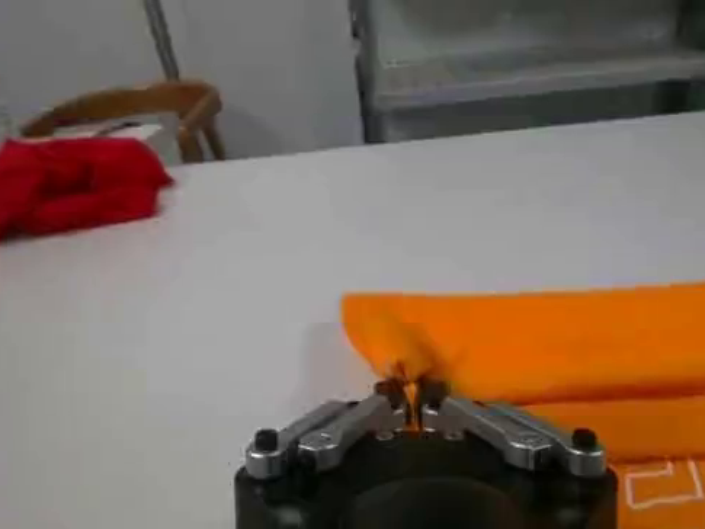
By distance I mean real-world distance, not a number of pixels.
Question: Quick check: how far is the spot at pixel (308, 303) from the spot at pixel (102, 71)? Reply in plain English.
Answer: The spot at pixel (308, 303) and the spot at pixel (102, 71) are 1.834 metres apart.

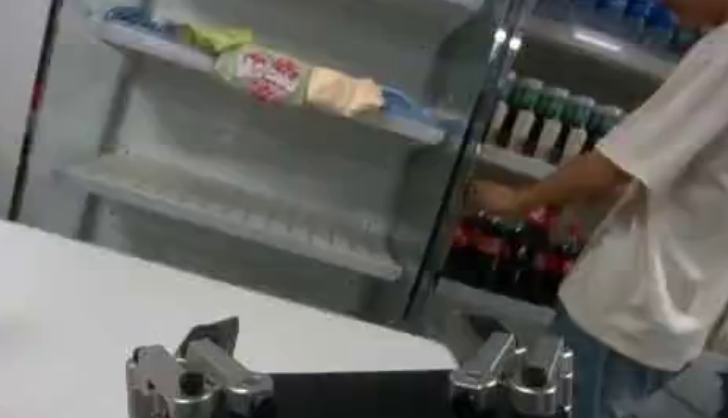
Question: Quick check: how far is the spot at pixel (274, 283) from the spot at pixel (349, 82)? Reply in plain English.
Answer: The spot at pixel (274, 283) and the spot at pixel (349, 82) are 0.712 metres apart.

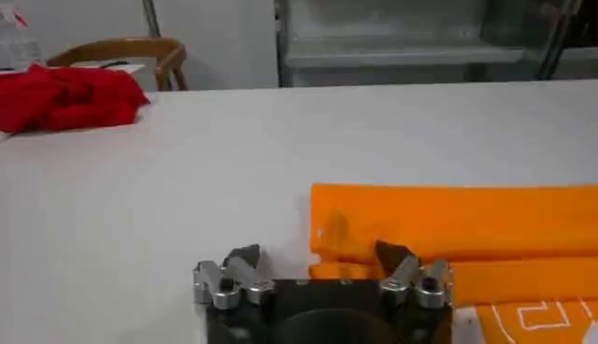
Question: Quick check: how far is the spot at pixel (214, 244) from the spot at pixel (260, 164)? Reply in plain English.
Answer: The spot at pixel (214, 244) and the spot at pixel (260, 164) are 0.126 metres apart.

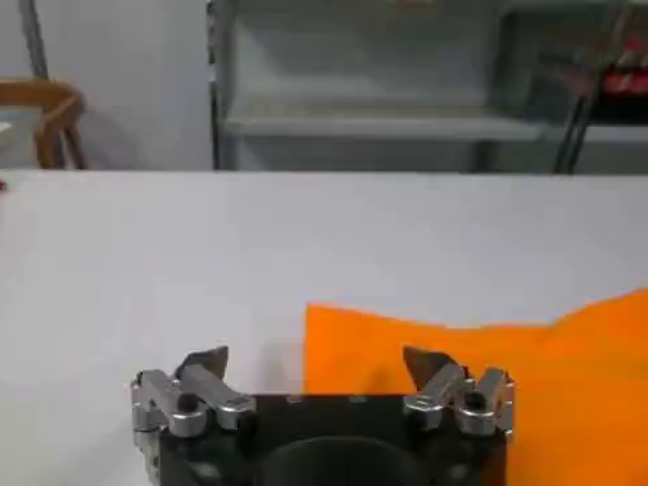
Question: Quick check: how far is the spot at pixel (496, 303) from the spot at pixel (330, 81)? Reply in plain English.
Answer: The spot at pixel (496, 303) and the spot at pixel (330, 81) are 1.306 metres apart.

